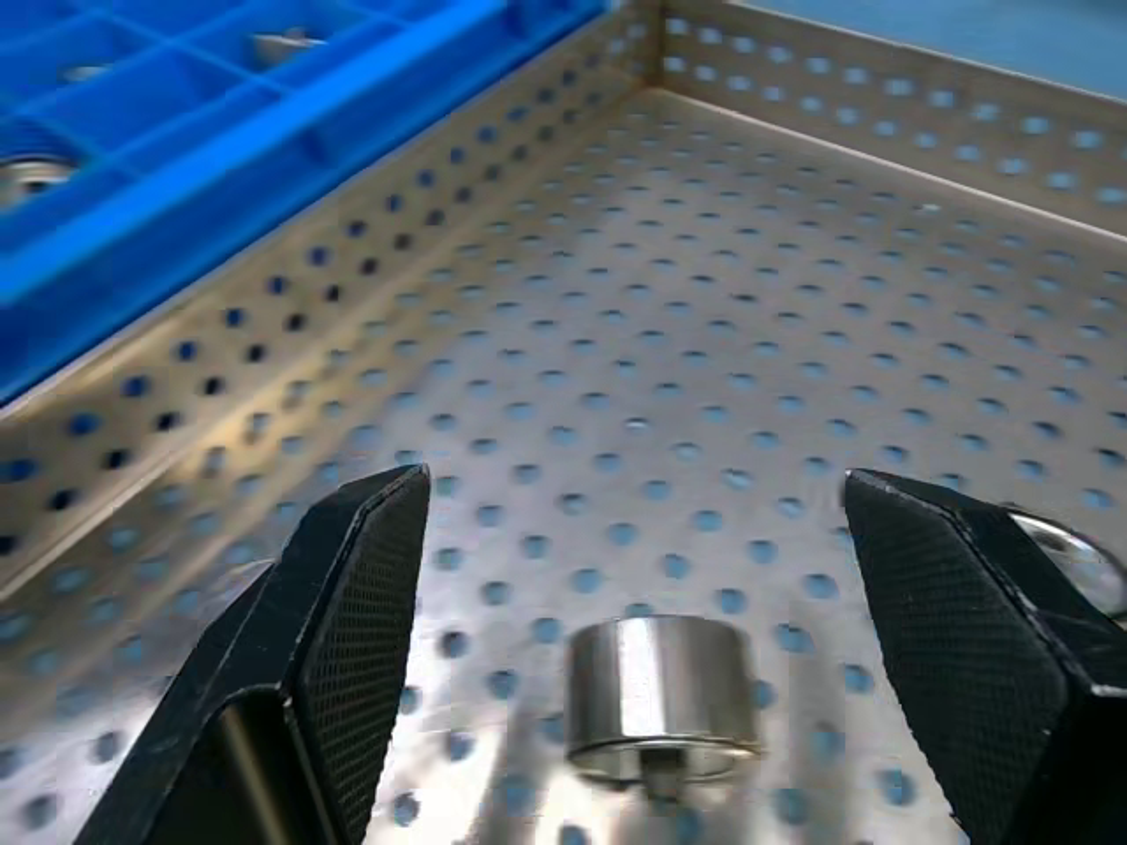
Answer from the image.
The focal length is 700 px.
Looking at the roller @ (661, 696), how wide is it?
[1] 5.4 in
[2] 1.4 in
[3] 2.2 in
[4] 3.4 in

2

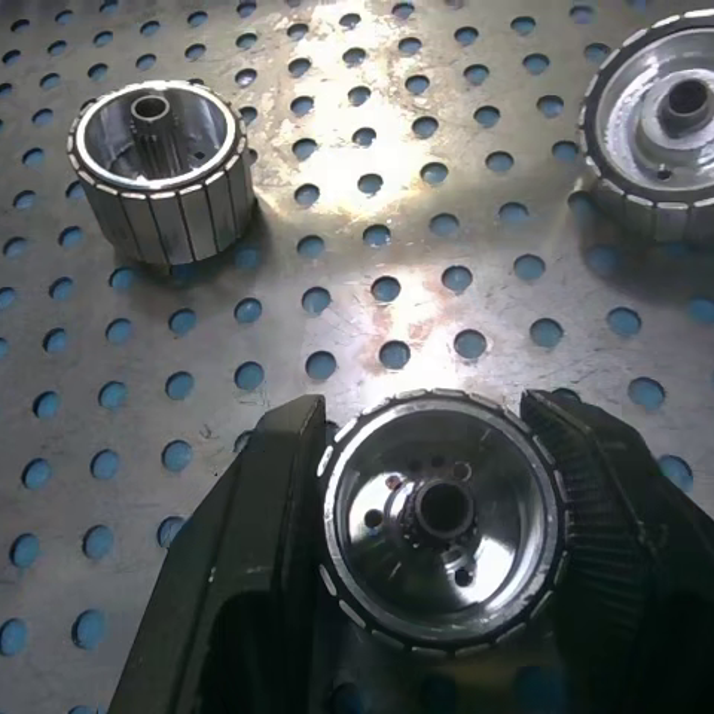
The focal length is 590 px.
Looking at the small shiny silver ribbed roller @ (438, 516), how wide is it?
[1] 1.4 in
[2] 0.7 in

1

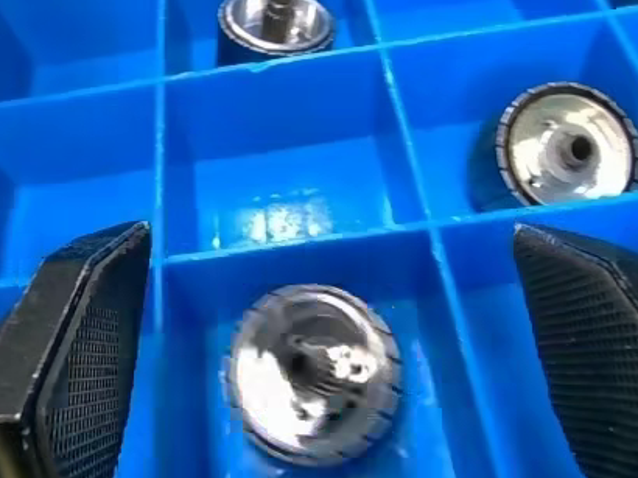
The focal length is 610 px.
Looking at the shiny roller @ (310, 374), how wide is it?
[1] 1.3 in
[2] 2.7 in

1

